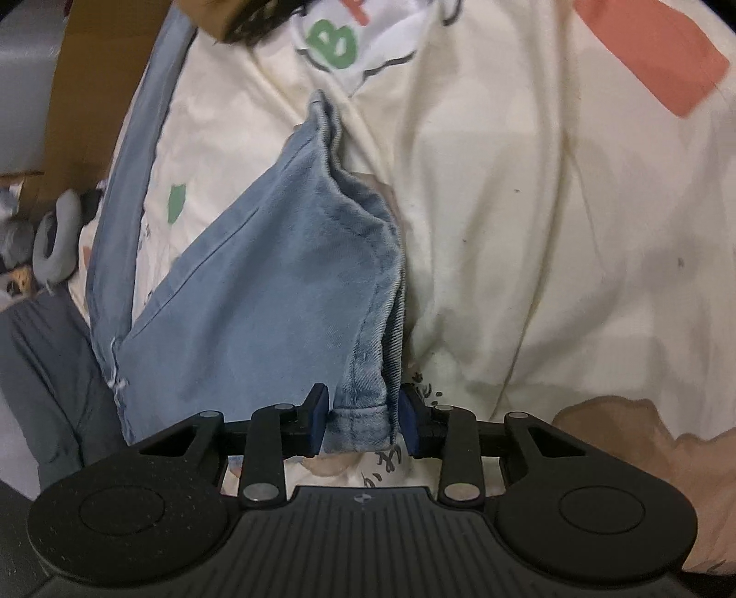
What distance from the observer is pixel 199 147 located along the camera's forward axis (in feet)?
0.930

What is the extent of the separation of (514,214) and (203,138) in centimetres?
29.4

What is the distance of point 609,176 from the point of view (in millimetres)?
98

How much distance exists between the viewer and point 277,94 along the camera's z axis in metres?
0.198

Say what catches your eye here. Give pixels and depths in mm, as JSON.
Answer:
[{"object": "sheet", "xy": [528, 207], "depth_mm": 124}]

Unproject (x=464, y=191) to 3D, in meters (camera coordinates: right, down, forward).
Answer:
(0.045, -0.052, 0.142)

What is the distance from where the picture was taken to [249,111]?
22.5 cm

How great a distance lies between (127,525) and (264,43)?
0.966 ft

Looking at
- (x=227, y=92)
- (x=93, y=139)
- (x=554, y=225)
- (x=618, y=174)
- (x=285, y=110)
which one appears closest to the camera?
(x=618, y=174)

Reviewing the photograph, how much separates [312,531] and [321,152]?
0.563 ft

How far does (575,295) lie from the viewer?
0.389ft

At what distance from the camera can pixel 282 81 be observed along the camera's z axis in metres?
0.196

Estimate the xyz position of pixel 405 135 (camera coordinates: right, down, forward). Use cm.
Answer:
(2.1, -8.7, 15.4)

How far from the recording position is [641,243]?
95mm

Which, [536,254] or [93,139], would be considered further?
[93,139]

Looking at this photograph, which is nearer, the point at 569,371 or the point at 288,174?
the point at 569,371

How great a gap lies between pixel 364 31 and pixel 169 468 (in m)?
0.222

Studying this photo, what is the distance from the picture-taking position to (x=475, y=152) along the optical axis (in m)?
0.134
